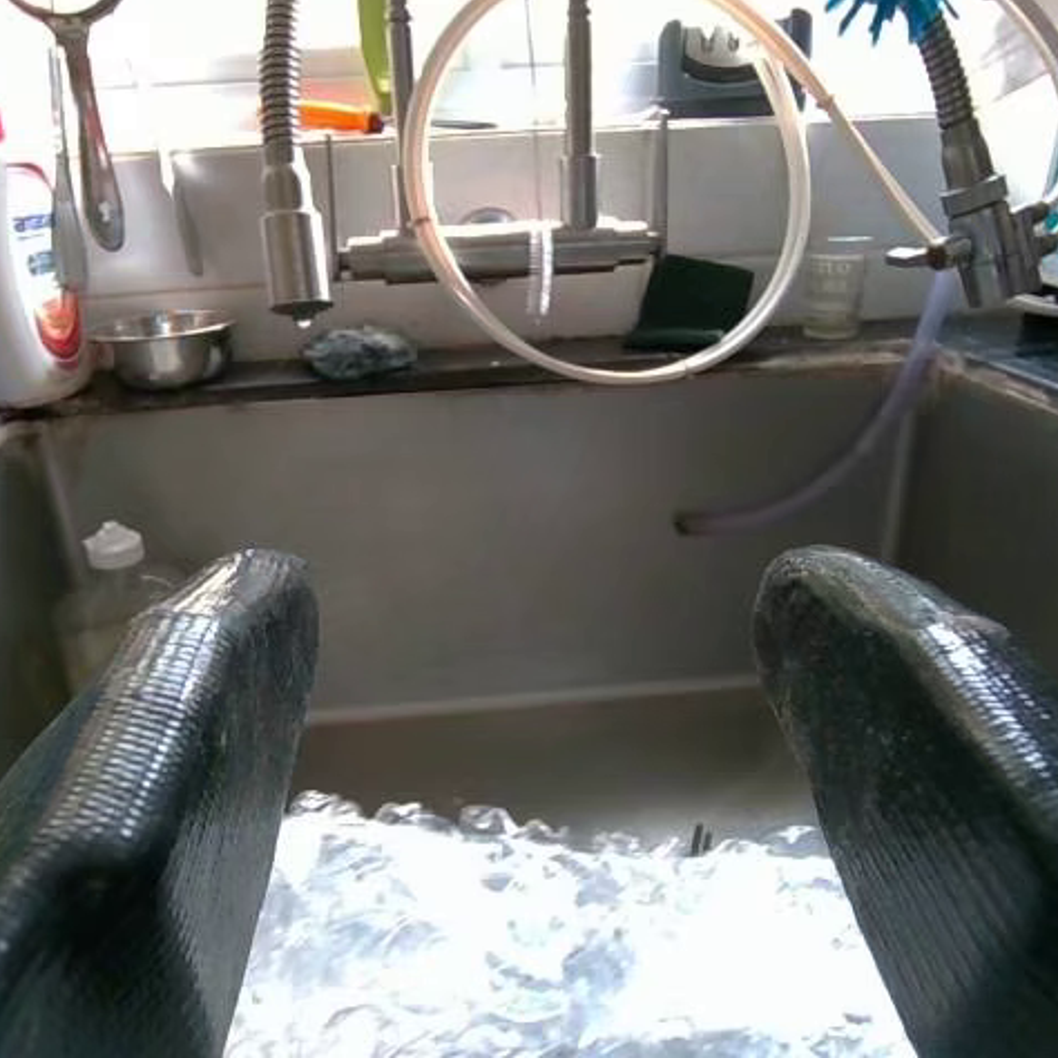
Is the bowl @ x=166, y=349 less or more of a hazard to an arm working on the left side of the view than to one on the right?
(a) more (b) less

a

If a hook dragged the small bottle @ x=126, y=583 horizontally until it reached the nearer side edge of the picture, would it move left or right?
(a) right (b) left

b

